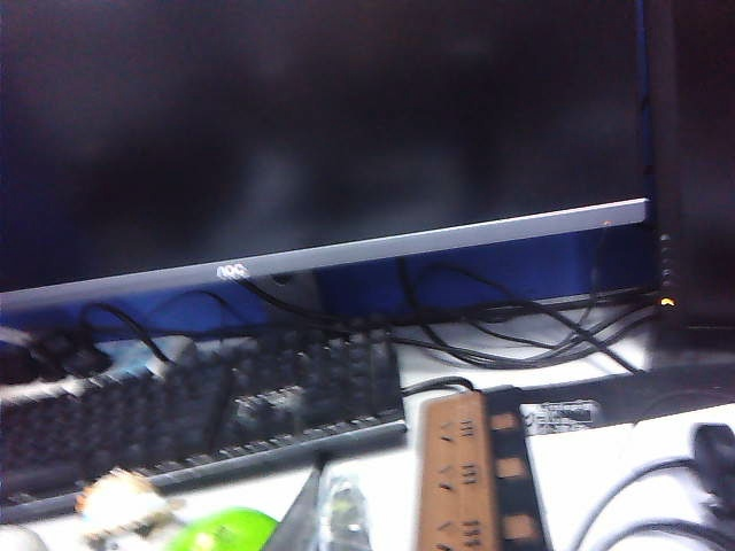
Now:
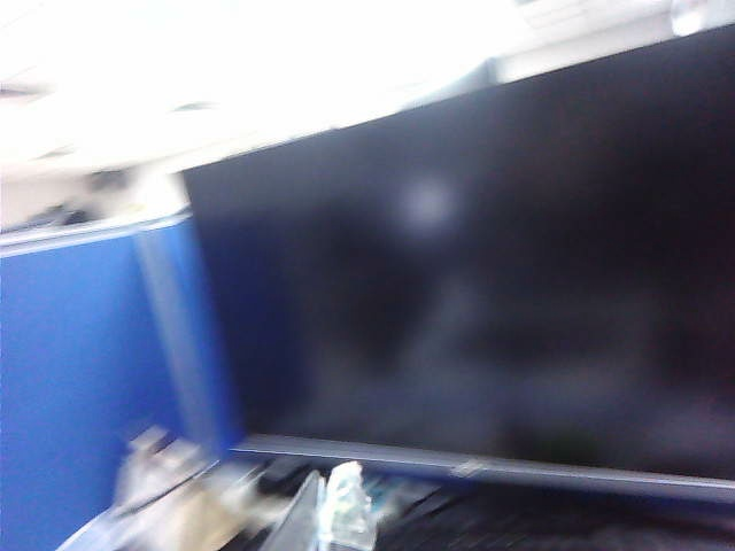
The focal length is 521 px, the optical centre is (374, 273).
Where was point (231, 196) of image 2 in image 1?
out of view
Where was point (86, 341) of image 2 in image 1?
out of view
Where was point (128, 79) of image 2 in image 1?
out of view
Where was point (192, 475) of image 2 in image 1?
out of view
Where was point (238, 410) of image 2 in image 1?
out of view
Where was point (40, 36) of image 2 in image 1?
out of view
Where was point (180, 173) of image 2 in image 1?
out of view
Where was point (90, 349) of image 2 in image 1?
out of view
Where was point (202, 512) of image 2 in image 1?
out of view
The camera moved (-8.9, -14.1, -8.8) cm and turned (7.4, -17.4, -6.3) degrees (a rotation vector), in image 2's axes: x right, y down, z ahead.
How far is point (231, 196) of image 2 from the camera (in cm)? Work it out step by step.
Match in image 1: out of view, so can't triangulate
Estimated depth ≈ 57.9 cm
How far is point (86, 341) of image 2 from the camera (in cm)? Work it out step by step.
Match in image 1: out of view, so can't triangulate
Estimated depth ≈ 73.0 cm
